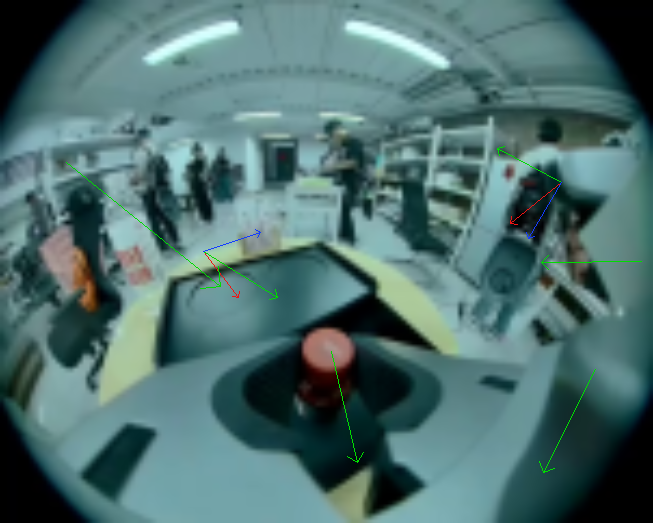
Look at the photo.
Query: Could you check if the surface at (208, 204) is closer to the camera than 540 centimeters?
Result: Yes.
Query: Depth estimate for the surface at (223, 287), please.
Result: 17 centimeters.
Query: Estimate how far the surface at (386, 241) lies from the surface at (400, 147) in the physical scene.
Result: 271 centimeters.
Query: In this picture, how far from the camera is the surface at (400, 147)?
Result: 305 centimeters.
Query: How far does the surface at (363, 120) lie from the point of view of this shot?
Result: 306 centimeters.
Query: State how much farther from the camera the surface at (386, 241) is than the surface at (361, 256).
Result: 198 centimeters.
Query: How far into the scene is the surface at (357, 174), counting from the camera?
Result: 154 centimeters.
